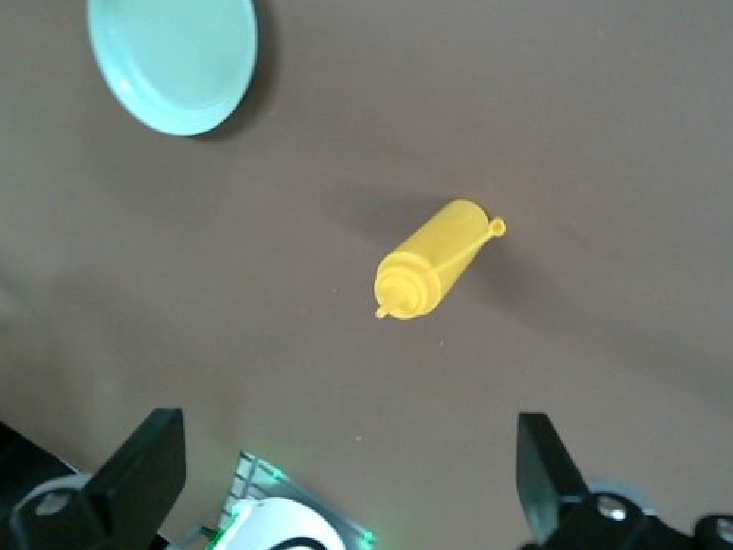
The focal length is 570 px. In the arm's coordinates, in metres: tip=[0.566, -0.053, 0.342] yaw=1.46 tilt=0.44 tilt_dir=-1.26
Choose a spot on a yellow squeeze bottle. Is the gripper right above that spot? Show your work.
Yellow squeeze bottle: pixel (421, 270)
Spot straight below the gripper: (540, 177)
Offset right in the image ≈ -0.053 m
Offset up in the image ≈ -0.036 m
Image right, in the arm's axes = (cos(yaw), sin(yaw)) = (cos(1.46), sin(1.46)) = (0.111, 0.994)
Image up, in the arm's axes = (-sin(yaw), cos(yaw)) = (-0.994, 0.111)
Move = offset right · image right + offset up · image up = -0.053 · (0.111, 0.994) + (-0.036) · (-0.994, 0.111) = (0.030, -0.057) m
New position = tip + move = (0.566, -0.053) + (0.030, -0.057) = (0.596, -0.110) m
Distance to move = √(0.030² + (-0.057)²) = 0.064 m
Lined up (within 0.02 m)? 0.064 ≥ 0.02, so no
